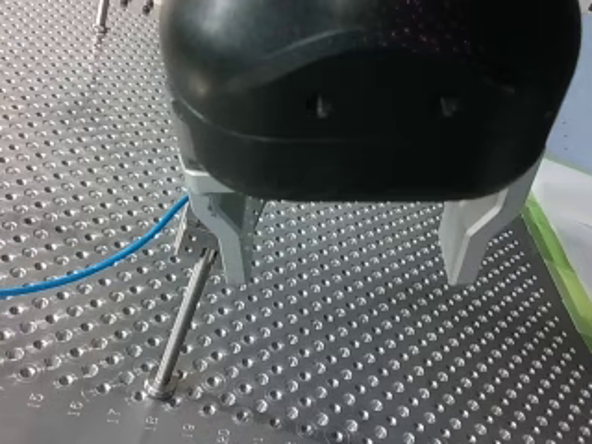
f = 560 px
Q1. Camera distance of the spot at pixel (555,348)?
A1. about 493 mm

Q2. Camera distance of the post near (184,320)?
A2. about 293 mm

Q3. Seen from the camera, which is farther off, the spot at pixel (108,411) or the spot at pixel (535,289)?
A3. the spot at pixel (535,289)

